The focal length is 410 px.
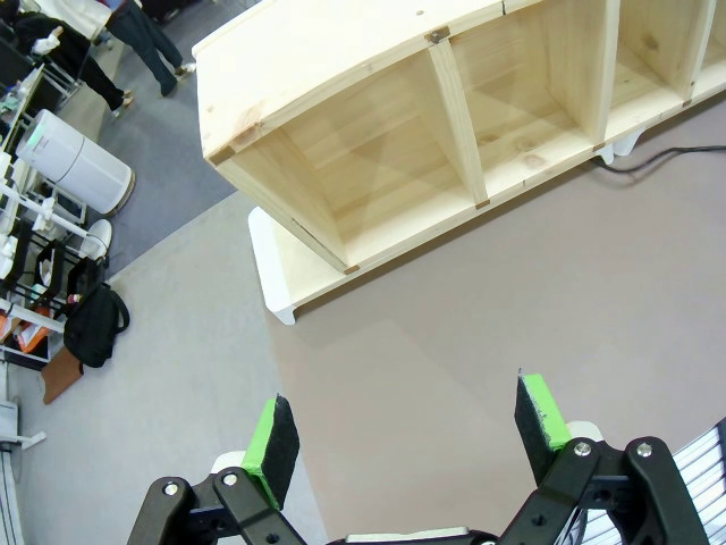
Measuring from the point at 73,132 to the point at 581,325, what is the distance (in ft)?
8.800

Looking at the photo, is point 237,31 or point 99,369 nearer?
point 237,31

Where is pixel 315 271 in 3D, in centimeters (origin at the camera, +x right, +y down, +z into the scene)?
(-6.5, -0.9, 56.8)

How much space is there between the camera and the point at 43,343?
7.388 ft

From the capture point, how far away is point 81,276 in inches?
87.49

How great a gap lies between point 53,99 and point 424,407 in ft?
18.669

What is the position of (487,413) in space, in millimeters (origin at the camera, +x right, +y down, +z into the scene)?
(153, 167, 473)

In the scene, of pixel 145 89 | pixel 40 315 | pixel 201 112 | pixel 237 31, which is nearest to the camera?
pixel 201 112

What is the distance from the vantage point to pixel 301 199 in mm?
461

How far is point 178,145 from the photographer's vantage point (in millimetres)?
2337

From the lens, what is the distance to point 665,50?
0.406 meters

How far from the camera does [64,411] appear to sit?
78.96 inches

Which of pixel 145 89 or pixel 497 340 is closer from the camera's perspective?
pixel 497 340

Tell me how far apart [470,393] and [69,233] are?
280.0 centimetres

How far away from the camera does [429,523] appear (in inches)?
17.68

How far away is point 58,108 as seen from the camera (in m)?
3.865

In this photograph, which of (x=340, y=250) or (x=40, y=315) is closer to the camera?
(x=340, y=250)

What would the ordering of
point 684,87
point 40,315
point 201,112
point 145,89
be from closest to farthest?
point 201,112, point 684,87, point 40,315, point 145,89

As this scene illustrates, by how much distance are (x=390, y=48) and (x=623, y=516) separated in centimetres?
30.5

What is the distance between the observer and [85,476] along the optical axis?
69.65 inches

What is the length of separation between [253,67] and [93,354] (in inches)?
86.56

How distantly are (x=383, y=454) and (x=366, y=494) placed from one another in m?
0.060

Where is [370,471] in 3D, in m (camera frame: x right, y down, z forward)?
(0.010, 0.253, 0.500)
